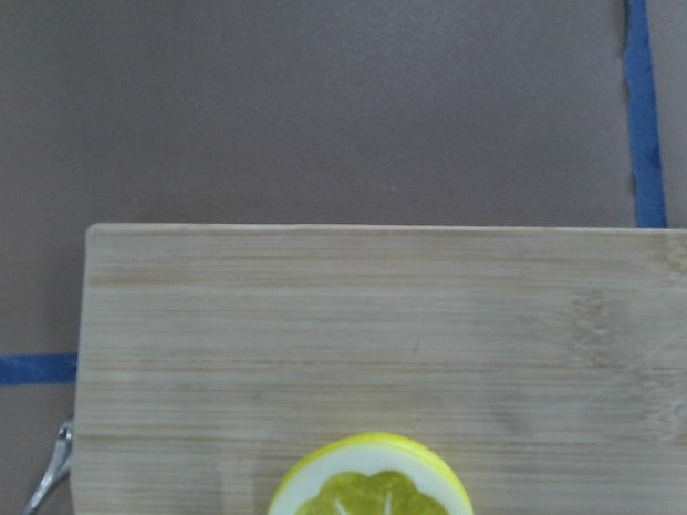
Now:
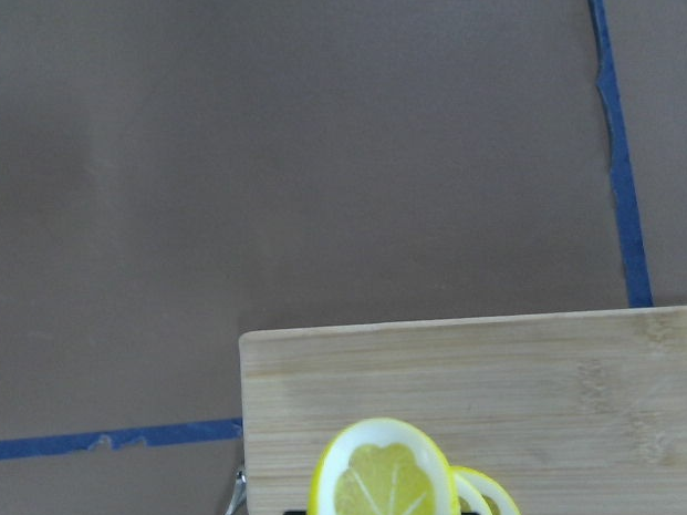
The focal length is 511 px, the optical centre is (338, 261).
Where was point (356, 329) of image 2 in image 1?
[264, 226]
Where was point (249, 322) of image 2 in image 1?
[109, 214]
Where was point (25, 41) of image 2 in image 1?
out of view
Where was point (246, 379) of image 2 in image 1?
[90, 288]
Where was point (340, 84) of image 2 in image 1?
out of view
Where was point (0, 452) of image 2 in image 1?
out of view
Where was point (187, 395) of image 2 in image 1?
[6, 315]
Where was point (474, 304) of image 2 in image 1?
[433, 213]
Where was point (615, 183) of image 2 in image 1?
[629, 69]
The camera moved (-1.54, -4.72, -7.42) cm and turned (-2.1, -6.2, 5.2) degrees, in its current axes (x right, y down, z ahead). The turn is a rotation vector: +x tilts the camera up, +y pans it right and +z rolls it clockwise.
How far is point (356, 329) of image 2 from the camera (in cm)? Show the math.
Same point in image 1: (264, 226)
Lens distortion: small
Without the rotation = (264, 226) rotated by (2.1, 6.2, -5.2) degrees = (316, 212)
Shift in y = 212 - 329 = -117 px
Pixels from centre = 212 - 261 = -49 px
Depth = (focal length × move down - pixels from centre × move ahead) / shift = (511 × (-4.72) - (-49) × (-7.42)) / (-117) = (-2411.92 - 363.58) / (-117) = -2775.5 / (-117) = 23.7 cm
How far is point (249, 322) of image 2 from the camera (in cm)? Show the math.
Same point in image 1: (109, 214)
Lens distortion: small
Without the rotation = (109, 214) rotated by (2.1, 6.2, -5.2) degrees = (168, 215)
Shift in y = 215 - 322 = -107 px
Pixels from centre = 215 - 261 = -46 px
Depth = (focal length × move down - pixels from centre × move ahead) / shift = (511 × (-4.72) - (-46) × (-7.42)) / (-107) = (-2411.92 - 341.32) / (-107) = -2753.24 / (-107) = 25.7 cm
